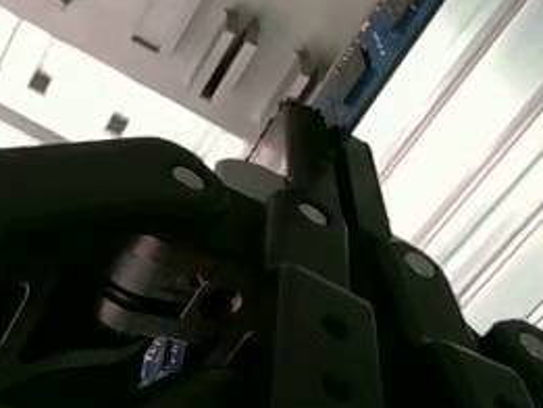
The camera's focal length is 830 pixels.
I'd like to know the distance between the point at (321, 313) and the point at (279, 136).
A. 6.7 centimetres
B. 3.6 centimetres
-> A
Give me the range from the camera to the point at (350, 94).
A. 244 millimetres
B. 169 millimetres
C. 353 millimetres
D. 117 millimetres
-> B
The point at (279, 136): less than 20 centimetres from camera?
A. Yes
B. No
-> A
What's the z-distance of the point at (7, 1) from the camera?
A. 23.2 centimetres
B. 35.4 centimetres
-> B
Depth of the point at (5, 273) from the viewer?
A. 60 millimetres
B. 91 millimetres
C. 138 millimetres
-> B
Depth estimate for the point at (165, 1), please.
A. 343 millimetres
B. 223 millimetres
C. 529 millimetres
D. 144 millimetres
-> A
